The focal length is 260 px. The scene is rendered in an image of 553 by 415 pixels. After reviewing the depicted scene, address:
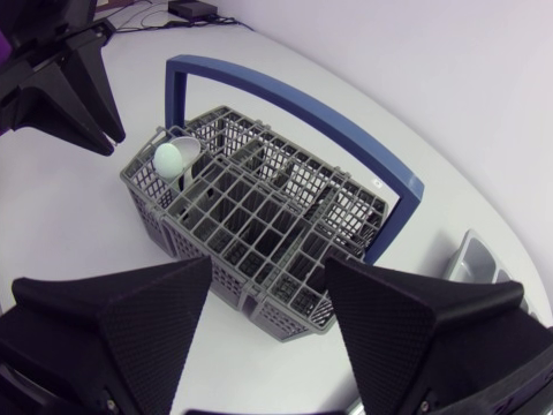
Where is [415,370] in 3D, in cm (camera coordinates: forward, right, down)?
(4.9, 3.4, 4.1)

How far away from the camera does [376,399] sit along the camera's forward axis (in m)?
0.066

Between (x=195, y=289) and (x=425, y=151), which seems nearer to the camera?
(x=195, y=289)

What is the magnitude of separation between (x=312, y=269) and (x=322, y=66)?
2.274 feet

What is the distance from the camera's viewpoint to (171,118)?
0.219 meters

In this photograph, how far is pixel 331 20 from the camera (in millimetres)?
579

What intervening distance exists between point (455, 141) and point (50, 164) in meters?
0.856

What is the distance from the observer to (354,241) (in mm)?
210

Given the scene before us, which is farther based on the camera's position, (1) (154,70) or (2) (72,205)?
(1) (154,70)

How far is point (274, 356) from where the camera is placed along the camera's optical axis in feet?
0.833

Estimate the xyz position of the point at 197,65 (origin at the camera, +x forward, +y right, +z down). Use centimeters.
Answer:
(16.3, -5.7, -10.2)

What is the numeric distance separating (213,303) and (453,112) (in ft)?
2.048

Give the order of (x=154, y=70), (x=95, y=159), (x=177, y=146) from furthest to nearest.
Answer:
1. (x=154, y=70)
2. (x=95, y=159)
3. (x=177, y=146)

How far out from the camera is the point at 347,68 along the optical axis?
25.11 inches

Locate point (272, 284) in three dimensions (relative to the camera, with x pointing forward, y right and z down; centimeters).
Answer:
(17.8, -0.3, 5.4)

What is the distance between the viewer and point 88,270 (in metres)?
0.257

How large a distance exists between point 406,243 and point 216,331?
30.3cm

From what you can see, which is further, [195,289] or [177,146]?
[177,146]

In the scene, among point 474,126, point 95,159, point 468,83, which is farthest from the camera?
point 474,126

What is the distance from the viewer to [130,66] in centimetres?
52.6

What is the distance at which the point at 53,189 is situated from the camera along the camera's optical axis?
0.984 ft

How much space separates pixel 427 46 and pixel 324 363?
2.117ft

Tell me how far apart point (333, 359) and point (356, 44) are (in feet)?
2.291
